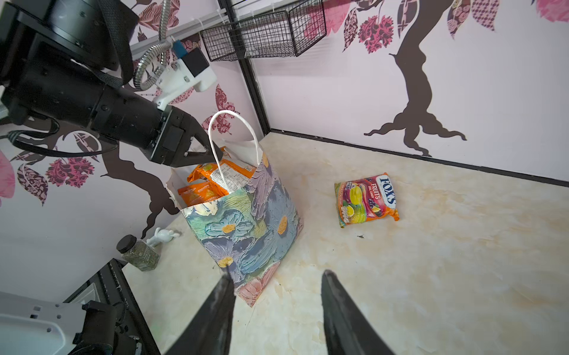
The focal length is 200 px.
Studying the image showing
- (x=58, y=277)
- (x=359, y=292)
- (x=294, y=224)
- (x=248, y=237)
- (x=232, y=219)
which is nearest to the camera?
(x=232, y=219)

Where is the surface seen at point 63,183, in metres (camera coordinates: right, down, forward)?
(-0.543, 0.038, 0.508)

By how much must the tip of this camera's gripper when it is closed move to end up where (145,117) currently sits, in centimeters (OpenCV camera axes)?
(-15.0, -10.6, 13.6)

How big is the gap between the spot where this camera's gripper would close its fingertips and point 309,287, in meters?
0.364

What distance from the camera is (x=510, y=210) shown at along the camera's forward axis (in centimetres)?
40.2

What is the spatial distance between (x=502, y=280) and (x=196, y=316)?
49.8 cm

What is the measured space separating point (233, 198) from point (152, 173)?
20.50 inches

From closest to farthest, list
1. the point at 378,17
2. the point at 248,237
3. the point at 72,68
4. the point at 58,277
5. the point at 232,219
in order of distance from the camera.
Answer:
the point at 72,68 → the point at 232,219 → the point at 248,237 → the point at 378,17 → the point at 58,277

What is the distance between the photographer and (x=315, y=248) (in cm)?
46.1

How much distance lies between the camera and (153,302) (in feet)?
1.569

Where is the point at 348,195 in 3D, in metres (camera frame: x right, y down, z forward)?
(0.184, 0.066, 0.508)

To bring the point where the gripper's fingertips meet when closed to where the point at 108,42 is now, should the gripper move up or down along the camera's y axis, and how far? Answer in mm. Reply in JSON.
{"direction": "up", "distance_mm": 160}

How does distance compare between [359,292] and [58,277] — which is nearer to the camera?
[359,292]

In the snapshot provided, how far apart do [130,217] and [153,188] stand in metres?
0.107

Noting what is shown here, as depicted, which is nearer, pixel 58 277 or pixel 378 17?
pixel 378 17

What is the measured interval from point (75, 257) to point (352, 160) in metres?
0.852

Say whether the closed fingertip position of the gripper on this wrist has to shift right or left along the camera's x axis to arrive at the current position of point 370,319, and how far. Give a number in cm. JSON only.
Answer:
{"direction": "right", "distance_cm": 16.3}

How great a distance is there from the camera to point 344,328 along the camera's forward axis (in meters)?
0.063

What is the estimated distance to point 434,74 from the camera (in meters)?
0.482

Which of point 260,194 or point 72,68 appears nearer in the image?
point 72,68

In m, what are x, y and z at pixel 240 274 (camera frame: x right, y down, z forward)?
(-0.063, 0.178, 0.357)

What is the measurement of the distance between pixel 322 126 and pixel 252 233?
557 mm

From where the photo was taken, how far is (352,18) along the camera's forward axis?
20.30 inches

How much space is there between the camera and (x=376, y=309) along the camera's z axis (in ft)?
1.144

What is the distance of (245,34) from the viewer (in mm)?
726

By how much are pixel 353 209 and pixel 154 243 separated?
0.574m

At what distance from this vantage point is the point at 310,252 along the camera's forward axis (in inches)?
18.06
